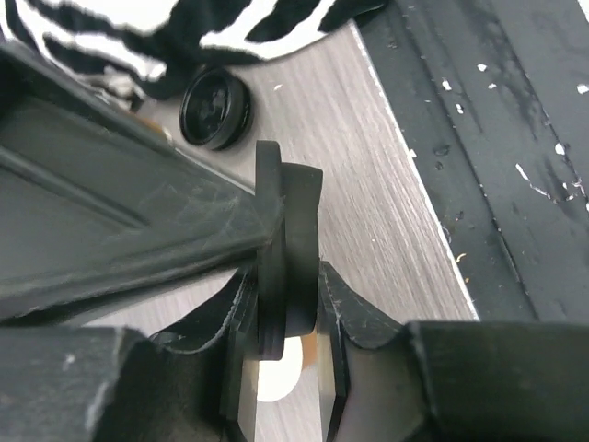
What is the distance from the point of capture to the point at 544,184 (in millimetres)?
267

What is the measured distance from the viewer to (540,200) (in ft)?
0.879

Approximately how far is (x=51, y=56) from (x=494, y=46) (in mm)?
444

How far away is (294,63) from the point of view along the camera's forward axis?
14.86 inches

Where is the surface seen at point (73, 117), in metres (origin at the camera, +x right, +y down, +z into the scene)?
(-0.060, -0.028, 0.096)

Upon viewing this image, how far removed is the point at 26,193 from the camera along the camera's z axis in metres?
0.087

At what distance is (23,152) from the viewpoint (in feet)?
0.289

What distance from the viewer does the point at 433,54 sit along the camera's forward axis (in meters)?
0.306

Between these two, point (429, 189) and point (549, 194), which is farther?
point (429, 189)

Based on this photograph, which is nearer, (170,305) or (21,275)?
(21,275)

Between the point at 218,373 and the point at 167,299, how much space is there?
0.461m

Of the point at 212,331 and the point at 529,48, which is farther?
the point at 529,48

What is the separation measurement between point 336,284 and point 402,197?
232 mm

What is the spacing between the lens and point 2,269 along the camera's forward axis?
0.261 ft

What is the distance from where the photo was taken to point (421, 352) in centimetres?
3.7

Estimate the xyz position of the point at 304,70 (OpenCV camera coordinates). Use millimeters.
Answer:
(9, -157, 371)

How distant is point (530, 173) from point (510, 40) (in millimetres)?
104

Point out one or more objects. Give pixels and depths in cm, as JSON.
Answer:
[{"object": "cup", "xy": [279, 373], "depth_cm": 28.1}, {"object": "round black lid", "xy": [290, 229], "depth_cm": 11.9}]
